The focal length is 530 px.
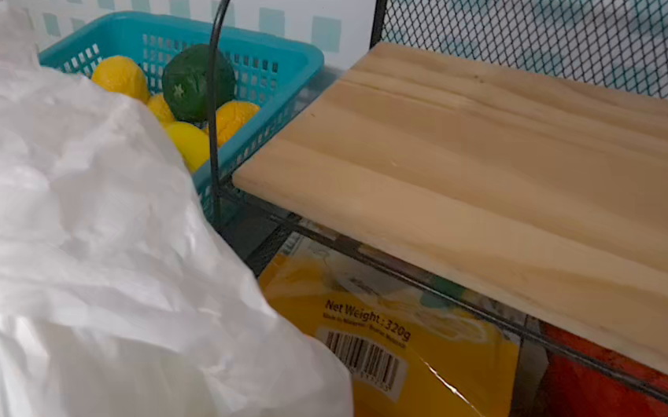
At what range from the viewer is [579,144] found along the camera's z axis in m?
0.28

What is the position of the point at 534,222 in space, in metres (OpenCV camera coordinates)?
(0.073, 0.007, 0.241)

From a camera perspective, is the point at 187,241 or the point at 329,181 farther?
the point at 329,181

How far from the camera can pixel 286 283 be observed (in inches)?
11.46

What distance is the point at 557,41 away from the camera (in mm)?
463

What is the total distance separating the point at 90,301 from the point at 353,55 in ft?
1.66

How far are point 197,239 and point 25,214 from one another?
0.119 feet

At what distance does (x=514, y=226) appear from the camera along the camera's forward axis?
9.37 inches

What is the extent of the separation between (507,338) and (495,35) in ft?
0.85

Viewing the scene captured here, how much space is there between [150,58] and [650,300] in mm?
491

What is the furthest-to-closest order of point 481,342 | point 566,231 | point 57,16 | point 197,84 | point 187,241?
point 57,16 > point 197,84 > point 481,342 > point 566,231 > point 187,241

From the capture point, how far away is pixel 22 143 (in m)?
0.09

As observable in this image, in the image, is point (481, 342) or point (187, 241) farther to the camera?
point (481, 342)

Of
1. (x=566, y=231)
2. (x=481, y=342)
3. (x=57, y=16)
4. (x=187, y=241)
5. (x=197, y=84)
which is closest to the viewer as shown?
(x=187, y=241)

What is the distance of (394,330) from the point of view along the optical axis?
0.27 meters

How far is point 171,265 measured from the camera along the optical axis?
0.326ft

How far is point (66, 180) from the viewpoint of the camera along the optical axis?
9.3cm

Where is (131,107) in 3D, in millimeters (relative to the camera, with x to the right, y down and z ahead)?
(-48, -23, 120)

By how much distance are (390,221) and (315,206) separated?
31 millimetres

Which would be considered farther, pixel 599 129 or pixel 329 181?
pixel 599 129

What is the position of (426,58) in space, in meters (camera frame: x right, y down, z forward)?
(0.046, -0.079, 0.343)

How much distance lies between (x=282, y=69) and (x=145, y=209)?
1.367ft

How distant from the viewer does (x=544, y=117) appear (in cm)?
29.9
